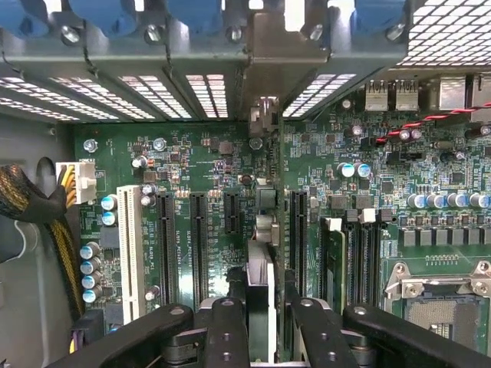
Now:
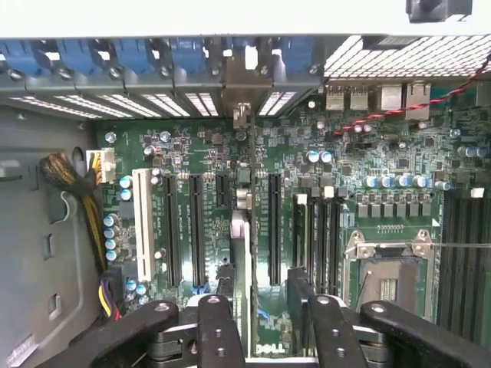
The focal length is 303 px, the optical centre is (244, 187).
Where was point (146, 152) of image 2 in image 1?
[135, 164]
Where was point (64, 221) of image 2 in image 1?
[20, 257]
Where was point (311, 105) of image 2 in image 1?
[345, 105]
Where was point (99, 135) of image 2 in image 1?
[76, 143]
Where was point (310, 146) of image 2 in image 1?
[342, 156]
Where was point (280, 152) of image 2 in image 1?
[304, 165]
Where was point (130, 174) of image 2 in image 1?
[114, 192]
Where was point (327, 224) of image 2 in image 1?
[364, 254]
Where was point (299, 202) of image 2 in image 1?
[332, 228]
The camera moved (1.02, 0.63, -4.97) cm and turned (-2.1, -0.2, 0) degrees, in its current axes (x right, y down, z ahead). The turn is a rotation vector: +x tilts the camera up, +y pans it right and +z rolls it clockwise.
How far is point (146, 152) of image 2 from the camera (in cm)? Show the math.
In image 1: (135, 164)
Lens distortion: small
Corrected for the turn = (135, 164) rotated by (2.1, 0.2, 0) degrees = (136, 153)
Shift in x = 136 - 146 = -10 px
Pixels from centre = 136 - 244 = -108 px
Depth = (focal length · move right - pixels from centre · move ahead) / shift = (303 · 1.02 - (-108) · (-4.97)) / (-10) = (309.06 - 536.76) / (-10) = -227.7 / (-10) = 22.8 cm
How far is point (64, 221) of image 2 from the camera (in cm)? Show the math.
In image 1: (20, 257)
Lens distortion: small
Corrected for the turn = (20, 257) rotated by (2.1, 0.2, 0) degrees = (23, 245)
Shift in x = 23 - 64 = -41 px
Pixels from centre = 23 - 244 = -221 px
Depth = (focal length · move right - pixels from centre · move ahead) / shift = (303 · 1.02 - (-221) · (-4.97)) / (-41) = (309.06 - 1098.37) / (-41) = -789.31 / (-41) = 19.3 cm
